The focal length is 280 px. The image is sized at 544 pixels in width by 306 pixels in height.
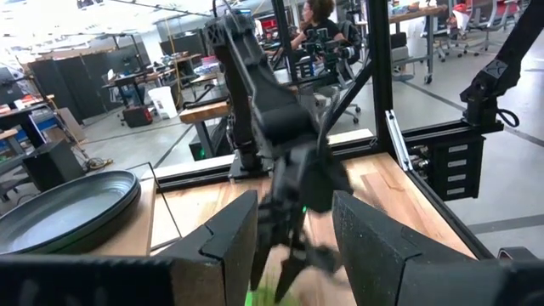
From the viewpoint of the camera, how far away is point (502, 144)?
8.998 ft

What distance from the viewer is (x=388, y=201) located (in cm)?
57.0

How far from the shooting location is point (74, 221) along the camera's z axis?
1.276ft

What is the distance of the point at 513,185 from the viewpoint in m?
2.158

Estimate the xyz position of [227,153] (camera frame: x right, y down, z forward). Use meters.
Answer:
(-0.396, -0.021, 2.328)

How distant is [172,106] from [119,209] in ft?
19.657

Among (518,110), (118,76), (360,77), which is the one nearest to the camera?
(360,77)

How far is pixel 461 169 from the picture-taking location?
2.522 feet

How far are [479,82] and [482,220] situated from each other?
5.350 feet

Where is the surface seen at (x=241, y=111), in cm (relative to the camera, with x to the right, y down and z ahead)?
(-7.6, -10.3, 64.4)

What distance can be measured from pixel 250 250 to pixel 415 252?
4.7 centimetres

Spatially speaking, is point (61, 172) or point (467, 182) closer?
point (467, 182)

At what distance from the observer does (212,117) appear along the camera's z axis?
6.583 feet

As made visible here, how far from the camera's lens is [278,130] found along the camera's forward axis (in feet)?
1.208

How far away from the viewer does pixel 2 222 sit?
15.28 inches

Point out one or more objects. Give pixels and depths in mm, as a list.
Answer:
- dark grey plate (69, 208): 424 mm

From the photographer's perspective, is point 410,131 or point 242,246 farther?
point 410,131

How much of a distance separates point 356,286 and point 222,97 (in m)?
2.302
